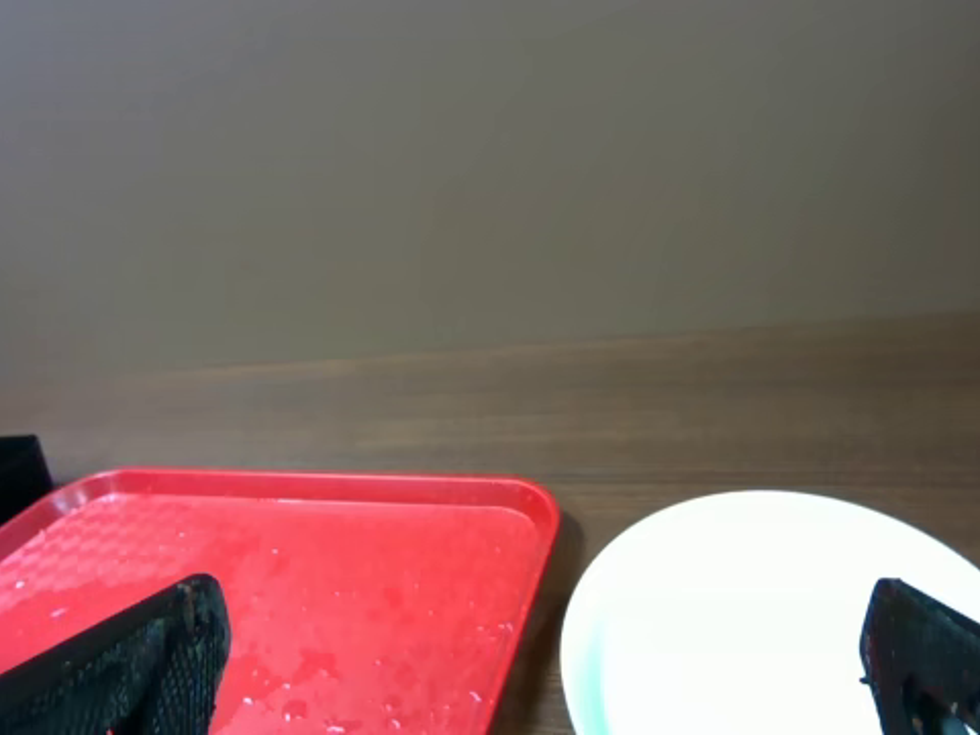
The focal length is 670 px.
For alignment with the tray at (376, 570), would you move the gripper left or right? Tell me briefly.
Left, judging by the image.

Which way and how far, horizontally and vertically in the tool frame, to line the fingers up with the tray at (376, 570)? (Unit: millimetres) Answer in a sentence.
Move 99 mm left and 197 mm down.

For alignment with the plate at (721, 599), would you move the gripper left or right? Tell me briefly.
Right, judging by the image.

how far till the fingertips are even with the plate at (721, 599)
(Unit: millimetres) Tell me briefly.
171 mm forward.

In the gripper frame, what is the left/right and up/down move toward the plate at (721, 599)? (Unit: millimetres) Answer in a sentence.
Move 83 mm right and 163 mm down.

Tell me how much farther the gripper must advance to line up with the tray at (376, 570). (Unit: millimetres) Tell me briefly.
Still 227 mm.

